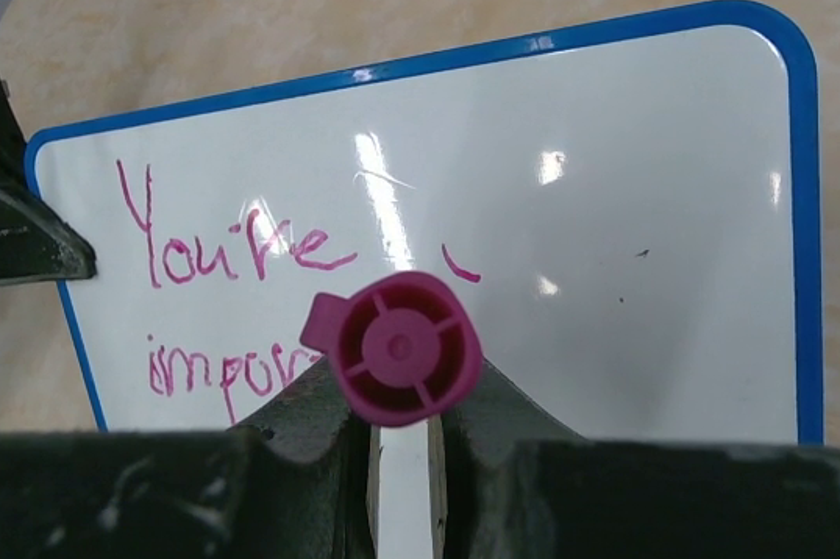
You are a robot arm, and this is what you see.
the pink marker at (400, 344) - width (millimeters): 17
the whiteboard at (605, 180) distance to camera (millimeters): 168
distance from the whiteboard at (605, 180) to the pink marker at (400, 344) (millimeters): 110
